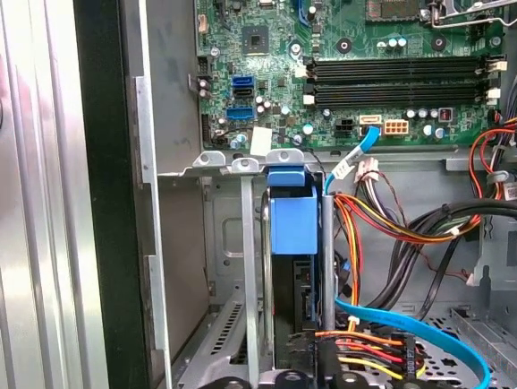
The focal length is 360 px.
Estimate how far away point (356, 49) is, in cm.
28.6
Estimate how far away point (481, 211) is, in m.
0.242
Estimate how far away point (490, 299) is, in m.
0.310
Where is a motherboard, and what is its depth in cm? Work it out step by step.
Location: (315, 71)
Opposite edges: (197, 74), (498, 74)
Apparent size = 498 - 197 = 301 px
Physical size ≈ 23.7 cm
Distance from the camera = focal length * physical size / apparent size = 360 * 23.7 / 301 = 28.3 cm
